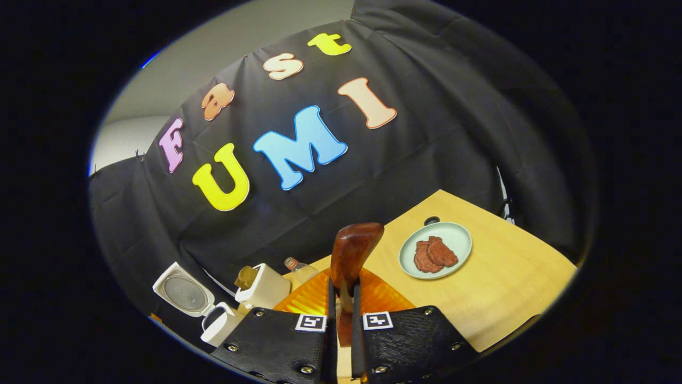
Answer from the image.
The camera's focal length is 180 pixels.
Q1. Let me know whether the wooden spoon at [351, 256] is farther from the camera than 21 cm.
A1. No

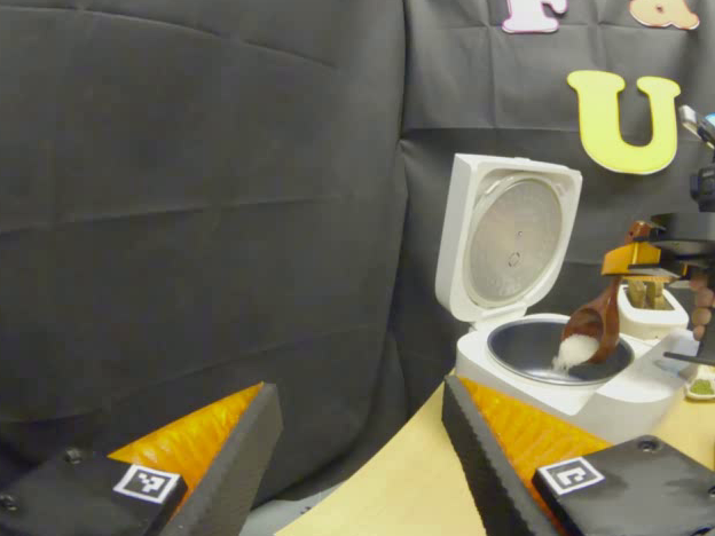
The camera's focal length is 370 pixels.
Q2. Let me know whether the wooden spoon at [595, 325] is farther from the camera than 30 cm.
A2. Yes

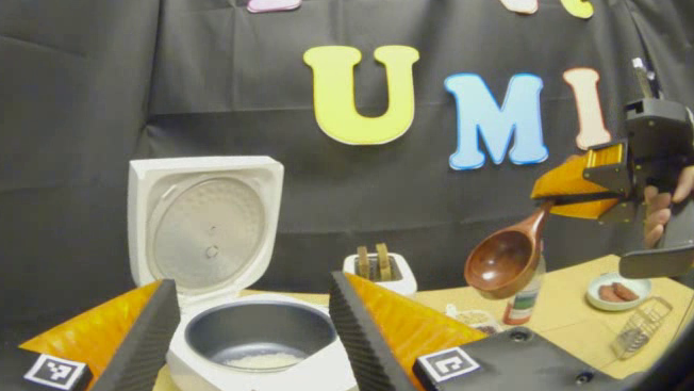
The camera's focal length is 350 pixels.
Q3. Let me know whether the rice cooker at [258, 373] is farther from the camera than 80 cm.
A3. No

